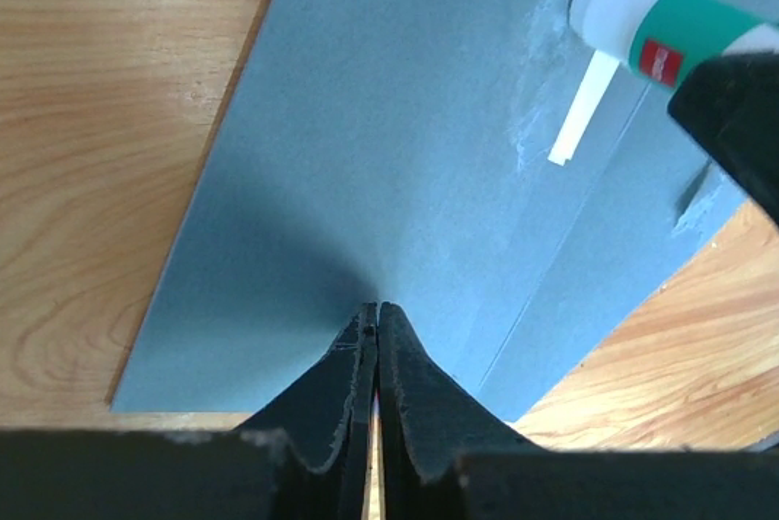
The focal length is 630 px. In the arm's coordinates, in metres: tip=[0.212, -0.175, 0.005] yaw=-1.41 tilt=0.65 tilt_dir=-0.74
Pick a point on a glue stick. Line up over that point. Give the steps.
Glue stick: pixel (657, 25)
Spot straight below the gripper: (368, 306)
Offset right in the image ≈ 0.051 m
Offset up in the image ≈ 0.066 m
Image right, in the arm's axes = (cos(yaw), sin(yaw)) = (cos(-1.41), sin(-1.41)) = (0.160, -0.987)
Image up, in the arm's axes = (-sin(yaw), cos(yaw)) = (0.987, 0.160)
Move = offset right · image right + offset up · image up = 0.051 · (0.160, -0.987) + 0.066 · (0.987, 0.160) = (0.073, -0.040) m
Goal = tip + move = (0.212, -0.175) + (0.073, -0.040) = (0.285, -0.215) m
Length of the move = √(0.073² + (-0.040)²) = 0.083 m
Lined up before moving (within 0.02 m)? 0.083 ≥ 0.02, so no
